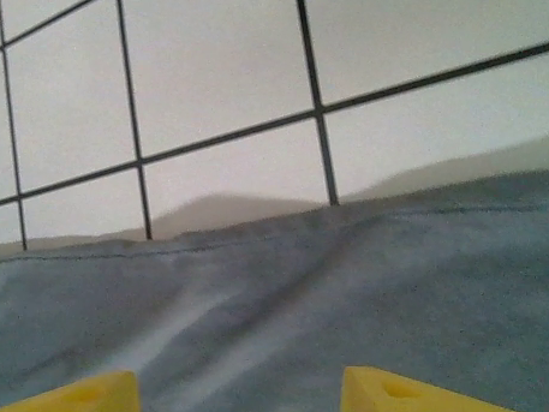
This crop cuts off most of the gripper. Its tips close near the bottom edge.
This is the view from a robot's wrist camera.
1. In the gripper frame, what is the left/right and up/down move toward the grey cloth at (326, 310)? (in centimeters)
right by 3.8 cm / down by 5.1 cm
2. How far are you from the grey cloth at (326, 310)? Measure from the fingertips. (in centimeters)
roughly 11.3 cm
